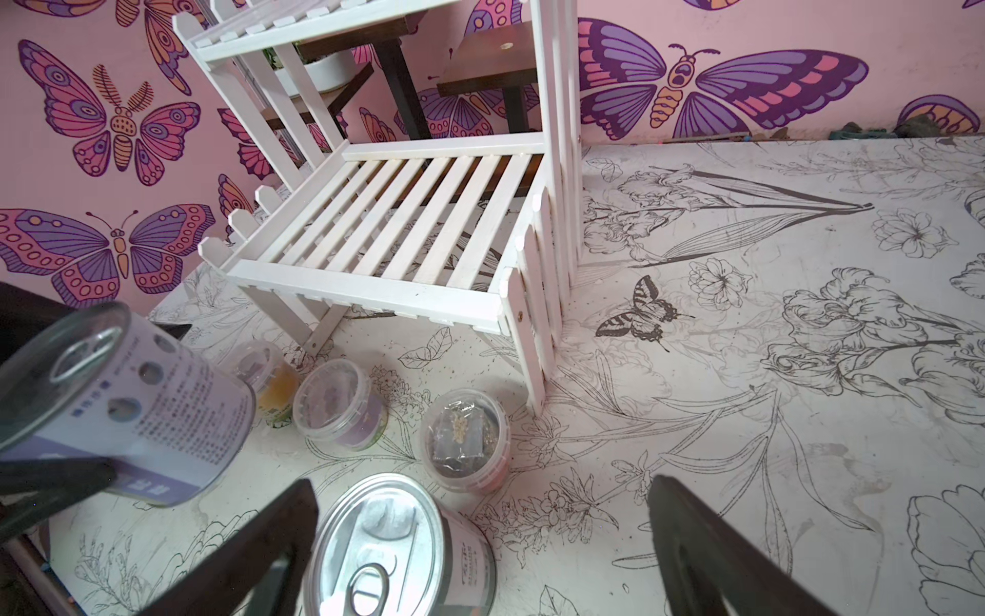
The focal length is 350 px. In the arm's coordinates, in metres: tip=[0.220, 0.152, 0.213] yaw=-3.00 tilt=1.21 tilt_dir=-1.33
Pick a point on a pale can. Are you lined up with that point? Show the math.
Pale can: at (133, 421)
Going straight down, the gripper lands at: (557, 583)
Gap right in the image ≈ -0.175 m
Gap up in the image ≈ 0.042 m
Image right, in the arm's axes = (cos(yaw), sin(yaw)) = (cos(-3.00), sin(-3.00)) = (-0.990, -0.141)
Image up, in the arm's axes = (-sin(yaw), cos(yaw)) = (0.141, -0.990)
Move = gap right × image right + gap up × image up = -0.175 × (-0.990, -0.141) + 0.042 × (0.141, -0.990) = (0.179, -0.017) m
New position = tip + move = (0.220, 0.152) + (0.179, -0.017) = (0.399, 0.135) m
Distance to move = √(0.179² + (-0.017)²) = 0.180 m
Lined up (within 0.02 m)? 0.180 ≥ 0.02, so no
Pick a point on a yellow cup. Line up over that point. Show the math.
Yellow cup: at (274, 387)
Going straight down, the gripper lands at: (557, 583)
Gap right in the image ≈ -0.264 m
Gap up in the image ≈ 0.149 m
Image right, in the arm's axes = (cos(yaw), sin(yaw)) = (cos(-3.00), sin(-3.00)) = (-0.990, -0.141)
Image up, in the arm's axes = (-sin(yaw), cos(yaw)) = (0.141, -0.990)
Move = gap right × image right + gap up × image up = -0.264 × (-0.990, -0.141) + 0.149 × (0.141, -0.990) = (0.282, -0.110) m
New position = tip + move = (0.220, 0.152) + (0.282, -0.110) = (0.502, 0.042) m
Distance to move = √(0.282² + (-0.110)²) = 0.303 m
Lined up before moving (within 0.02 m)? 0.303 ≥ 0.02, so no
